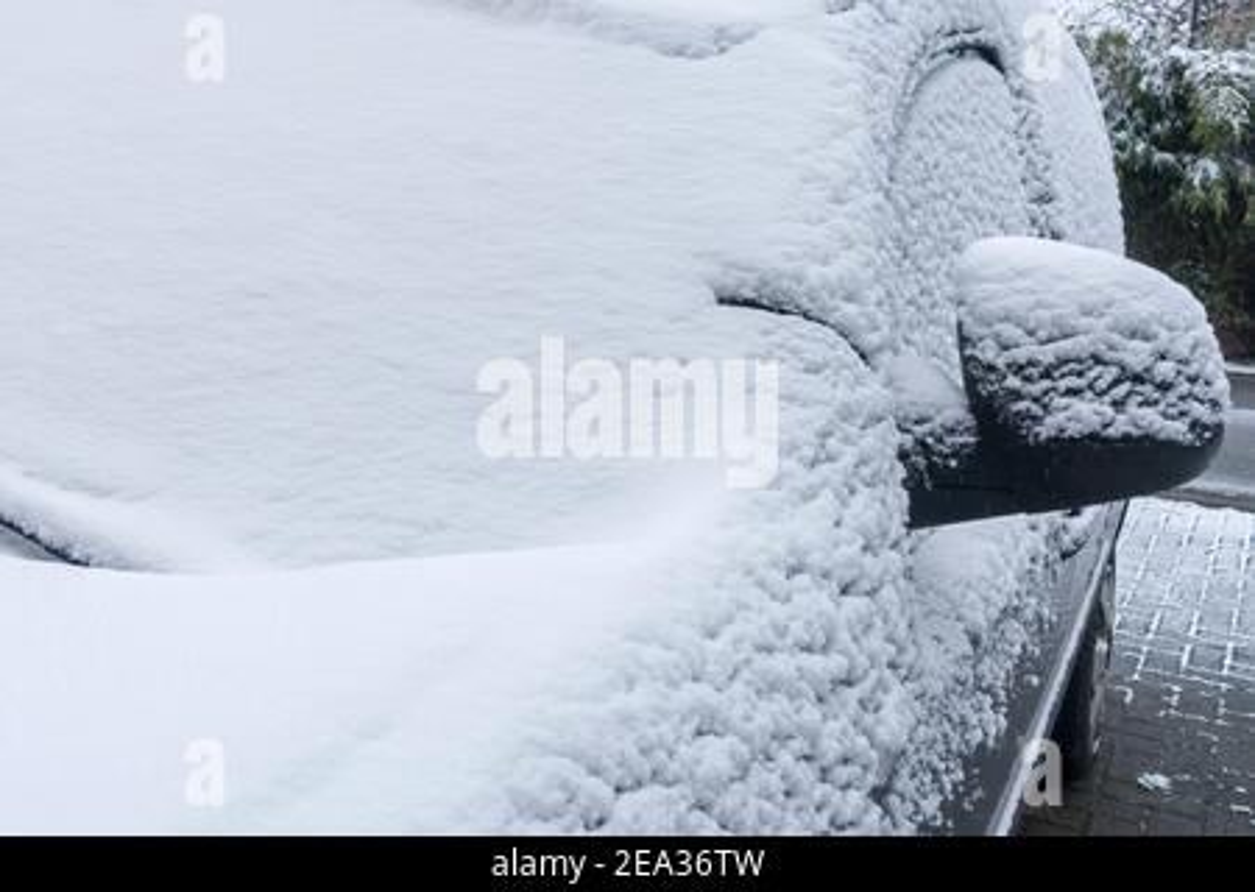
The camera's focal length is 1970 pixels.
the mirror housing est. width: 0.26 m
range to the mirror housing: 1.46 m
